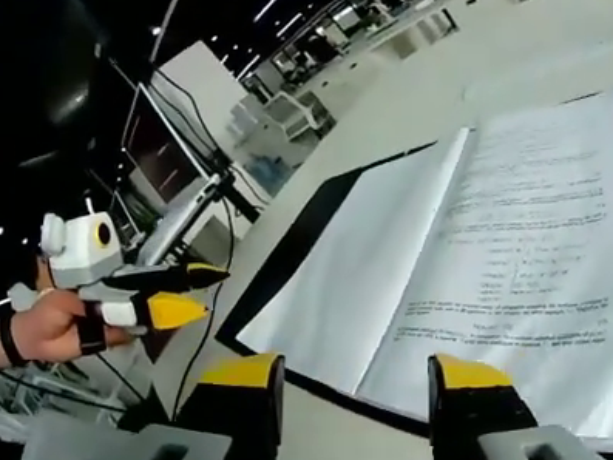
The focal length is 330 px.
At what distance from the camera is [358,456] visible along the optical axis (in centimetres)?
16.1

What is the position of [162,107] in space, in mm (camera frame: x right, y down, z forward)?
(-280, -228, 550)

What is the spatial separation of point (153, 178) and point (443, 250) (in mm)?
765

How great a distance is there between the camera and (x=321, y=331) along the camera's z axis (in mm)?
267

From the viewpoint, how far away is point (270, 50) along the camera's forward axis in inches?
196.76

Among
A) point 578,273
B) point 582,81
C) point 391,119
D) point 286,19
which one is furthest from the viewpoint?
point 286,19

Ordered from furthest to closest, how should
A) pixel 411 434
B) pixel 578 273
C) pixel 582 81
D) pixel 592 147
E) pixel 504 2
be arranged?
pixel 504 2 → pixel 582 81 → pixel 592 147 → pixel 411 434 → pixel 578 273

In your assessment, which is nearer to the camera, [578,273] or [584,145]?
[578,273]

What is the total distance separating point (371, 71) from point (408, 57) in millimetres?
1592

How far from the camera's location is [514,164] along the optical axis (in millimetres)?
225

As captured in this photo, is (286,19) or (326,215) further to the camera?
(286,19)

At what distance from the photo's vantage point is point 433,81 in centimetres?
58.0

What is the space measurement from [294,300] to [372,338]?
0.14 meters

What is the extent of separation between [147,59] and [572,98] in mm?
4753

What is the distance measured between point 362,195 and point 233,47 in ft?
18.45

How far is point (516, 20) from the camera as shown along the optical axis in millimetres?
529

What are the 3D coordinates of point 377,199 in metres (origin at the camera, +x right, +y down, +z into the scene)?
(0.083, -0.035, 0.374)

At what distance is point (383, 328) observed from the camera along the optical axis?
216 mm

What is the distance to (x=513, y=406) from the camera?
0.07m

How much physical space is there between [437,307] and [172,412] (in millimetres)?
362

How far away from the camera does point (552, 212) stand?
0.17 meters

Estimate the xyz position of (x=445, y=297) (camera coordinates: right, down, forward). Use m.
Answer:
(0.088, 0.044, 0.194)

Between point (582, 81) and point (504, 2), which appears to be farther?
point (504, 2)
